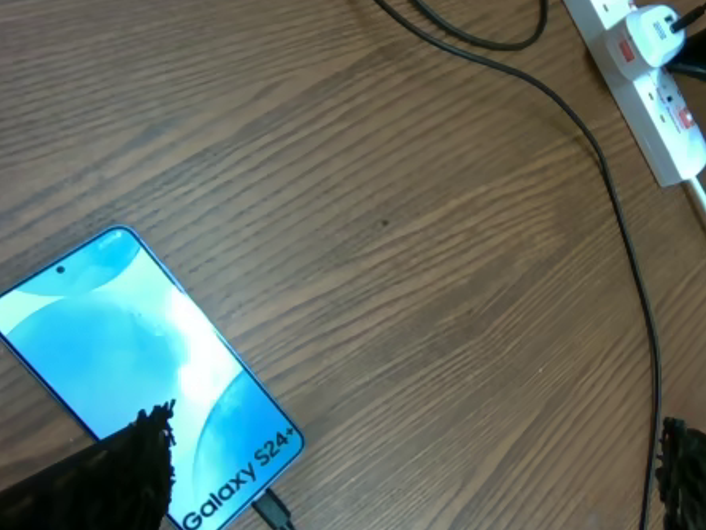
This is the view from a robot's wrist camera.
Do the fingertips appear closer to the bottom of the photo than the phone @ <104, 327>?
Yes
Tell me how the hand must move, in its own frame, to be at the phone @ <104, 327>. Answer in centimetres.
Left by 15.7 centimetres, then down by 6.7 centimetres, then forward by 14.5 centimetres
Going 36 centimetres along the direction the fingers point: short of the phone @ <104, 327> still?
No
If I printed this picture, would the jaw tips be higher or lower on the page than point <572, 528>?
Higher
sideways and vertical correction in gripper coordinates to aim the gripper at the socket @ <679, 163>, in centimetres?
Right by 23.0 centimetres, then down by 4.7 centimetres
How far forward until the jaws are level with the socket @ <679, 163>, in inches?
15.0 inches
